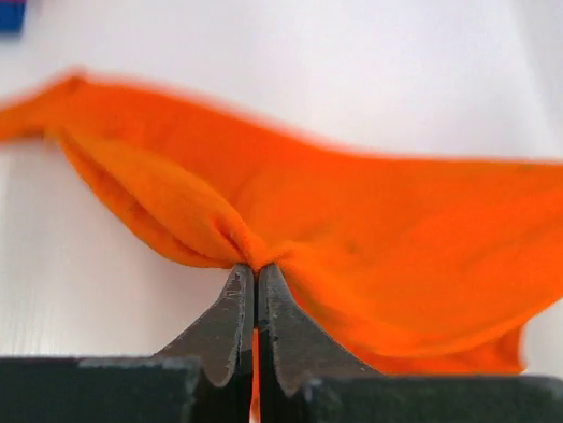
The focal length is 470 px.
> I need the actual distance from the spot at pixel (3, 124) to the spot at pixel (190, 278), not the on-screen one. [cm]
20.1
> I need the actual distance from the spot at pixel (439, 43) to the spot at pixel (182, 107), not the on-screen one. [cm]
38.6
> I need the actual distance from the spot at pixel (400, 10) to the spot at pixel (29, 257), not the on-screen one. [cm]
52.8
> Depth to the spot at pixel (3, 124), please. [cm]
37.4
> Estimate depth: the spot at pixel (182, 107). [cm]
40.4
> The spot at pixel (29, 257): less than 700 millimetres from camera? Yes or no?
yes
